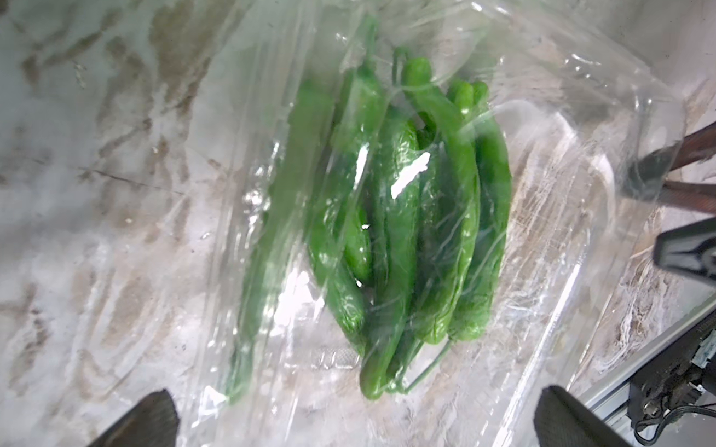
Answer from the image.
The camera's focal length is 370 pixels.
i need the depth for point (583, 221)
Measure in cm. Tell me briefly. Looking through the camera, point (583, 221) is about 22.7 centimeters away.
Could you estimate how far point (212, 407) is from the camera in cm? Tell me briefly. In this image, the depth of point (212, 407) is roughly 16.7 centimeters.
What's the spatial distance between point (212, 407) and point (206, 267) in cm? Tell me briefly. Between point (212, 407) and point (206, 267), the distance is 6.4 centimeters.
I wonder if point (80, 44) is further away from the camera than point (206, 267). Reply YES or NO. NO.
Checking: how far is point (239, 137) from point (224, 234) in cm? Tell me briefly. The direct distance between point (239, 137) and point (224, 234) works out to 3.5 centimeters.
Can you estimate how far point (80, 44) is from point (583, 221) in cm? Tell me briefly. Measured in 3D, the distance from point (583, 221) to point (80, 44) is 25.6 centimeters.
Given 6.5 centimeters, is point (393, 164) nearer the camera than that? Reply YES or NO. NO.
